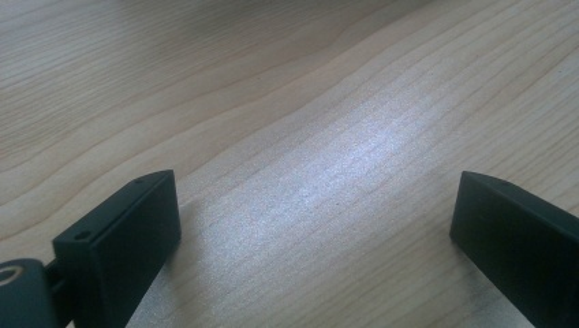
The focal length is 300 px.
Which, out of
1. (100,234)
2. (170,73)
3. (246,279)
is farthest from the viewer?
(170,73)

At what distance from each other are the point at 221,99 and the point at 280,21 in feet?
0.262

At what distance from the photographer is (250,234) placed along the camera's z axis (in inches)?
5.47

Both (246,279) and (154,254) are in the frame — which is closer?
(154,254)

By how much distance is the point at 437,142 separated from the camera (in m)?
0.161

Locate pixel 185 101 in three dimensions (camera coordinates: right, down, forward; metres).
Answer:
(-0.060, -0.036, 0.170)

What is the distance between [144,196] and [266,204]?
68 millimetres

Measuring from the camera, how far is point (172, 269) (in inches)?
5.13

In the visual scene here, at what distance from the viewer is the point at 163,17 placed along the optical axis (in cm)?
20.5

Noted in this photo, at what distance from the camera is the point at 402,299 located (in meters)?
0.128

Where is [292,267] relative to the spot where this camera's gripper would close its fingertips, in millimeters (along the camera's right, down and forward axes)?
(-8, 38, 18)

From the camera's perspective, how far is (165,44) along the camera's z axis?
191 mm

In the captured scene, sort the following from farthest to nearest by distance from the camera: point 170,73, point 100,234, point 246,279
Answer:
point 170,73 > point 246,279 > point 100,234

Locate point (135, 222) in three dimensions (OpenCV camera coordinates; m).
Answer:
(-0.042, 0.016, 0.081)

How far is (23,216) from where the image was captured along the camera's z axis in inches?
5.62

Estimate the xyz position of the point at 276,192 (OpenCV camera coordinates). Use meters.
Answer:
(-0.006, 0.014, 0.148)

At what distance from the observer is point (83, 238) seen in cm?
6.6

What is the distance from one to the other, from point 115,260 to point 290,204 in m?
0.083

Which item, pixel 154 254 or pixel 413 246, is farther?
pixel 413 246

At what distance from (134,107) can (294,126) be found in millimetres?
93

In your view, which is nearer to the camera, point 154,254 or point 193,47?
point 154,254

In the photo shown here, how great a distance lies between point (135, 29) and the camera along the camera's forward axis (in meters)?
0.199

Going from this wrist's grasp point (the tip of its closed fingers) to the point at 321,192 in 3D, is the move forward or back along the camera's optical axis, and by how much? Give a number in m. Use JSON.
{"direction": "forward", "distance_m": 0.033}

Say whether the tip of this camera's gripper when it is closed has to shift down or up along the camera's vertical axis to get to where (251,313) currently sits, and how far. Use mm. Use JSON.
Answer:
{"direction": "down", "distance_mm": 56}

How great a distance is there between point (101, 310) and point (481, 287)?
0.141 meters

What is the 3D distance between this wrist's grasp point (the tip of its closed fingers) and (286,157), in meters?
0.043

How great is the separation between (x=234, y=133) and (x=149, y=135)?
1.80 inches
